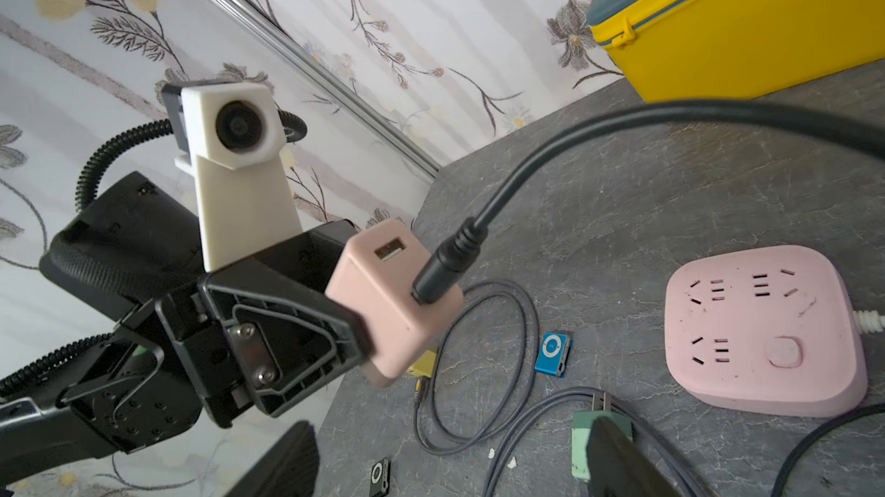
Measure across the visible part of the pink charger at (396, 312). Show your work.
True size: about 4.2 cm
Opposite edges: (343, 250), (427, 348)
Size in pixels = sqrt((427 - 343)^2 + (348 - 250)^2) = 129 px
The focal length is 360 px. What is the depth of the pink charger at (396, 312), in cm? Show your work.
Depth = focal length * true size / size in pixels = 360 * 4.2 / 129 = 11.7 cm
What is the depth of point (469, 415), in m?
0.426
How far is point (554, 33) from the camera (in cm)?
56.6
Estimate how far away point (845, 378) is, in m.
0.190
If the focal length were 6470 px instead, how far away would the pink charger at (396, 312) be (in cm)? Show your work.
Depth = focal length * true size / size in pixels = 6470 * 4.2 / 129 = 210.7 cm
